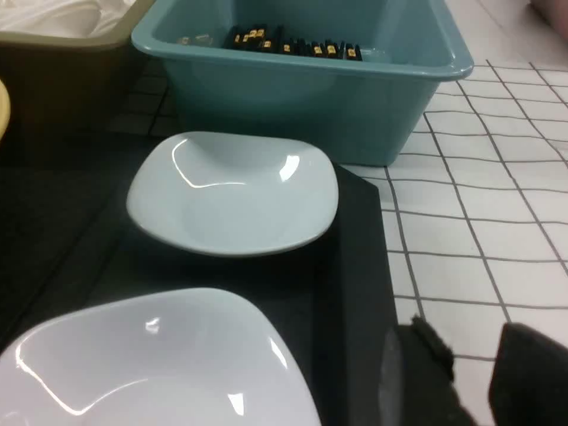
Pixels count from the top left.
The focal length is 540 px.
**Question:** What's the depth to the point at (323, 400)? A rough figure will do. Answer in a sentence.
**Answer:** Measured from the camera, the point at (323, 400) is 26 cm away.

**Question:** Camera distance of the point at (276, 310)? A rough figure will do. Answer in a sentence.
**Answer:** Looking through the camera, the point at (276, 310) is about 31 cm away.

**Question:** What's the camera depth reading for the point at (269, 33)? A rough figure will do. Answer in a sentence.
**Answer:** The camera sees the point at (269, 33) at a depth of 64 cm.

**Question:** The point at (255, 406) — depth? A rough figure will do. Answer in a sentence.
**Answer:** The camera is separated from the point at (255, 406) by 25 cm.

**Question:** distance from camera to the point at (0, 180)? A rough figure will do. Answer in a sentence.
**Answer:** The range from the camera to the point at (0, 180) is 39 cm.

